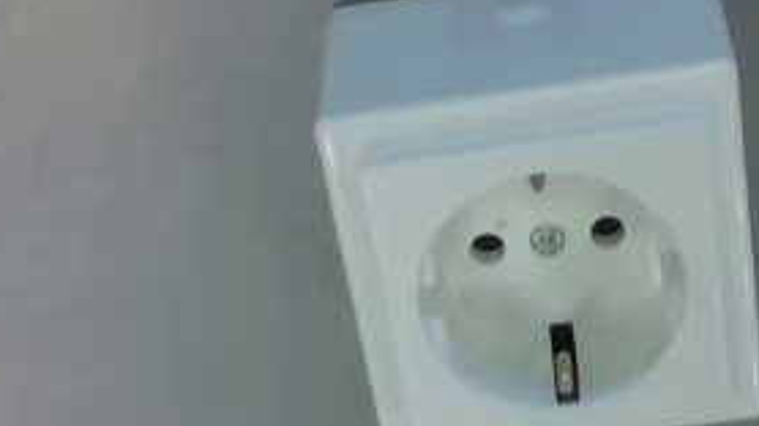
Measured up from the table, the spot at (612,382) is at 1.9 inches.
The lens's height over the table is 10.4 inches.
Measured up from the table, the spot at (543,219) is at 1.4 inches.
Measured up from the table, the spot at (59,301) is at 0.0 inches.
